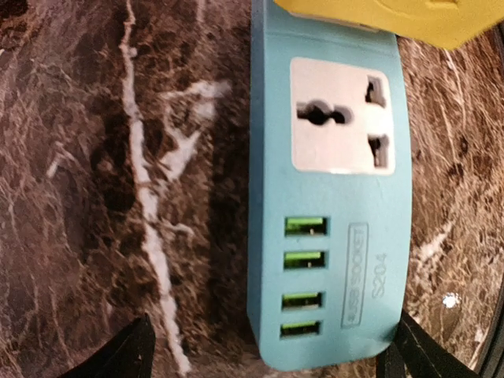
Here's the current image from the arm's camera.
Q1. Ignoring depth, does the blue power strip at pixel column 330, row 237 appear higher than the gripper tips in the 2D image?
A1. Yes.

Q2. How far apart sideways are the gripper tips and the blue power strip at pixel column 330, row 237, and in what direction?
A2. Right 0.021 m.

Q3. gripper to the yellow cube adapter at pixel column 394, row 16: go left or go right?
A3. Right.

